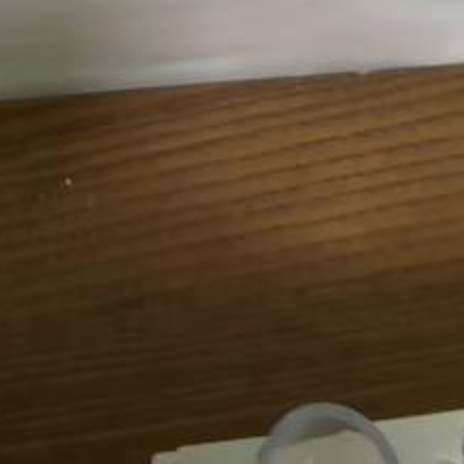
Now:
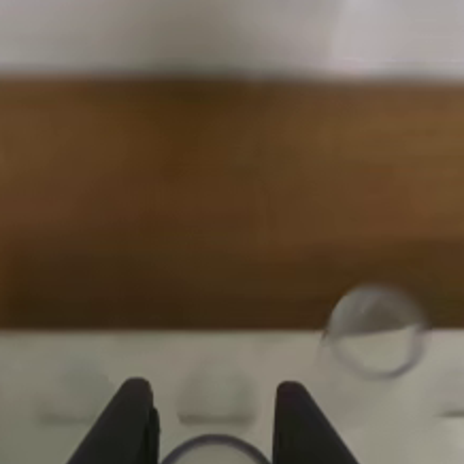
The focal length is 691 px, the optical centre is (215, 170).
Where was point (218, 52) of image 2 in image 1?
[326, 42]
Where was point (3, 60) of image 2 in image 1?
[67, 74]
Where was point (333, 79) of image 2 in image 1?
[449, 64]
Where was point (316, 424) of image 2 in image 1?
on the gripper
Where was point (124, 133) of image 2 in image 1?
[231, 147]
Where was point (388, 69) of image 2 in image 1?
out of view
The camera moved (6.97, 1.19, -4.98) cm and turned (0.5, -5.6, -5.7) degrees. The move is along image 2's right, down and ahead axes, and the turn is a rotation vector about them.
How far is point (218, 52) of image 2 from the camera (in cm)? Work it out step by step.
Match in image 1: (326, 42)
Lens distortion: small
Without the rotation = (326, 42) rotated by (-0.5, 5.6, 5.7) degrees = (409, 61)
Parallax in x = 409 - 218 = 191 px
Pixels from centre = 409 - 215 = 194 px
Depth = (focal length * move right - pixels from centre * move ahead) / parallax = (691 * 6.97 - 194 * (-4.98)) / 191 = (4816.27 - (-966.12)) / 191 = 5782.39 / 191 = 30.3 cm
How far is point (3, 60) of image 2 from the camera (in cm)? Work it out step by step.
Match in image 1: (67, 74)
Lens distortion: small
Without the rotation = (67, 74) rotated by (-0.5, 5.6, 5.7) degrees = (146, 71)
Parallax in x = 146 - 3 = 143 px
Pixels from centre = 146 - 215 = -69 px
Depth = (focal length * move right - pixels from centre * move ahead) / parallax = (691 * 6.97 - (-69) * (-4.98)) / 143 = (4816.27 - 343.62) / 143 = 4472.65 / 143 = 31.3 cm
